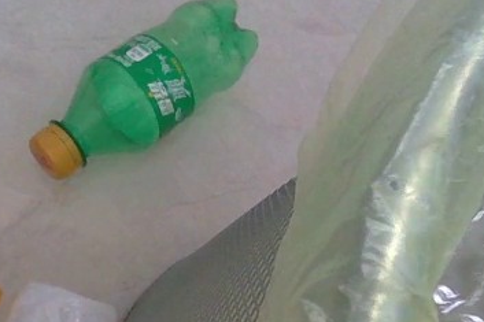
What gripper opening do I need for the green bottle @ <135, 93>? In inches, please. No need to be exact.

Looks like 2 inches.

